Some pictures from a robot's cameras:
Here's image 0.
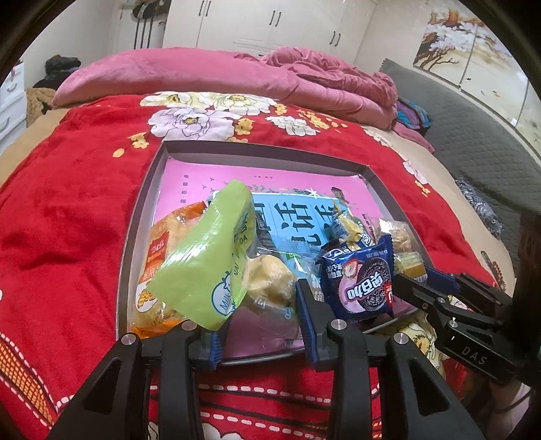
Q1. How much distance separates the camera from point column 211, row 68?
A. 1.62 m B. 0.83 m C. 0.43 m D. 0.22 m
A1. C.

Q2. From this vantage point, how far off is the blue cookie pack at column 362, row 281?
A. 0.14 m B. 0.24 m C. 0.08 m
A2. A.

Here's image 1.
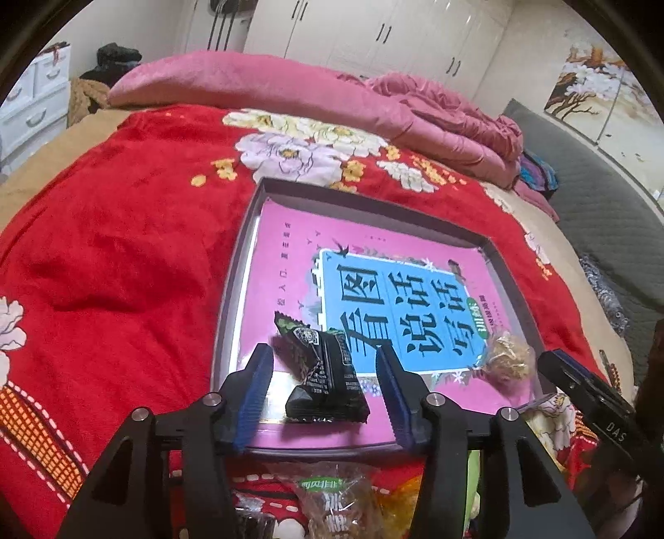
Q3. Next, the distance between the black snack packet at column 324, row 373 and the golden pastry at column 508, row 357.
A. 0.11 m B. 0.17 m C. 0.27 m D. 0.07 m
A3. B.

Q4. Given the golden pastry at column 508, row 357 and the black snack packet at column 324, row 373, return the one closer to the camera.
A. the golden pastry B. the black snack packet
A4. B.

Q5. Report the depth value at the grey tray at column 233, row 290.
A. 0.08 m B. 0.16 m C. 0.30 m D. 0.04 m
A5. B.

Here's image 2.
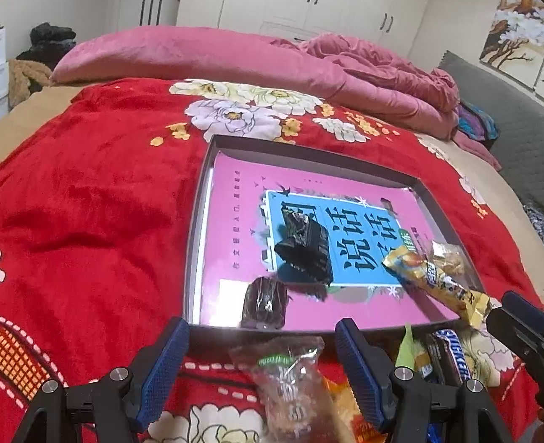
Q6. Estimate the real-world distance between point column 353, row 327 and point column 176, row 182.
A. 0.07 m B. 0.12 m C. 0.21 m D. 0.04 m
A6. C.

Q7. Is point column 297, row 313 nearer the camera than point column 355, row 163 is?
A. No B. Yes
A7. B.

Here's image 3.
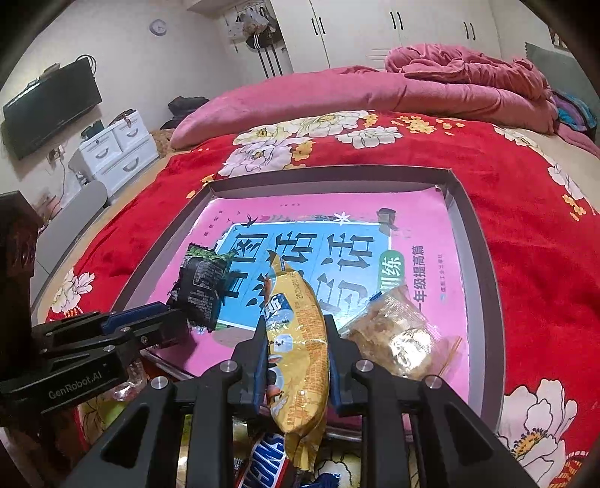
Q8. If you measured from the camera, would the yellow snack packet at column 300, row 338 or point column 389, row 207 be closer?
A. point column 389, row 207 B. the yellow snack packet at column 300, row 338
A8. B.

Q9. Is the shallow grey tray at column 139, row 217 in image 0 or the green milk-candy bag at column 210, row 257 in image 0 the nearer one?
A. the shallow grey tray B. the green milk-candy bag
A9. B.

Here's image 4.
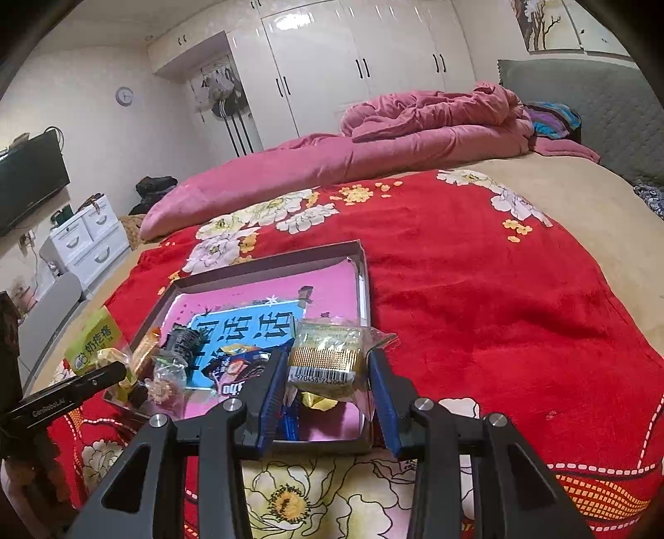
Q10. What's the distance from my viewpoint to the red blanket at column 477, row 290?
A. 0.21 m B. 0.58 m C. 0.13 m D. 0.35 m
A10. A.

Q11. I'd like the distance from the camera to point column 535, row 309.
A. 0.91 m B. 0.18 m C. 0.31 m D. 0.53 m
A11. B.

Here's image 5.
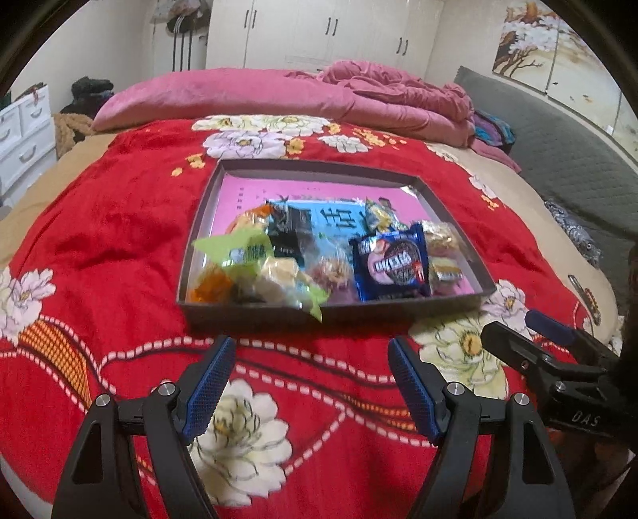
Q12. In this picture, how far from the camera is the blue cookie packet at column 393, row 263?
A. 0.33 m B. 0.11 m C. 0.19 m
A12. C.

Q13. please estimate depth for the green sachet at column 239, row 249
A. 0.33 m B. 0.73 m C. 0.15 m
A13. C.

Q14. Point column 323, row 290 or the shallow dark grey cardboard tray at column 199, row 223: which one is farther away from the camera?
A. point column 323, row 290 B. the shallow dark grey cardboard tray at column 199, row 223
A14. B.

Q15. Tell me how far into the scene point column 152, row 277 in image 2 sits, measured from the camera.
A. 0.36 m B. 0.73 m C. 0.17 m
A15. C.

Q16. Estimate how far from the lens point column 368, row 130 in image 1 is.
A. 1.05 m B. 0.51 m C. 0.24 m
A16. B.

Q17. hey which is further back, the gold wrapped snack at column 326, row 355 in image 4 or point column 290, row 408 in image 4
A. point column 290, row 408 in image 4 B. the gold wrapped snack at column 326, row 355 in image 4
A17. A.

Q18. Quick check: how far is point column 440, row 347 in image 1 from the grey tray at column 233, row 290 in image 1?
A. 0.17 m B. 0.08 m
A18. A.

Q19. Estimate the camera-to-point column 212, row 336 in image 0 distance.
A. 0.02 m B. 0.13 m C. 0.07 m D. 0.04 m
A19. C.

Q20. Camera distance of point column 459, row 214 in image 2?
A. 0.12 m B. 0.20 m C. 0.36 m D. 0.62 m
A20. C.

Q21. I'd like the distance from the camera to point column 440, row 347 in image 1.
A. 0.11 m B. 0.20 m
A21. B.

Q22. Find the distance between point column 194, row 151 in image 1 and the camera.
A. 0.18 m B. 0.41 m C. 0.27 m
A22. C.

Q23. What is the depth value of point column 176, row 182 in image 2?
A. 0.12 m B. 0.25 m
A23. B.

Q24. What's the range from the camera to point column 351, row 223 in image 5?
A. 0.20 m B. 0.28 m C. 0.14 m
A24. B.

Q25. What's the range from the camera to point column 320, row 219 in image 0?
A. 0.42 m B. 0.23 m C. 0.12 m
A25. B.

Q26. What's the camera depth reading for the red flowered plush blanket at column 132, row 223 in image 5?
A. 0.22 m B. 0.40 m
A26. A.

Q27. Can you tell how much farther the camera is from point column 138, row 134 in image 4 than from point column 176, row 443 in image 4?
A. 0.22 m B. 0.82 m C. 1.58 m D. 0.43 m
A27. C.

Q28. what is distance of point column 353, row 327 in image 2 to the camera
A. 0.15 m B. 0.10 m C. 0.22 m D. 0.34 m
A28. B.

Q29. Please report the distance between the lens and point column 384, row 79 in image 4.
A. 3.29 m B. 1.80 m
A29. B.

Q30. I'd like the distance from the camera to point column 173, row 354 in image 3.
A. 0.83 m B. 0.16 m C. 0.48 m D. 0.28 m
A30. B.

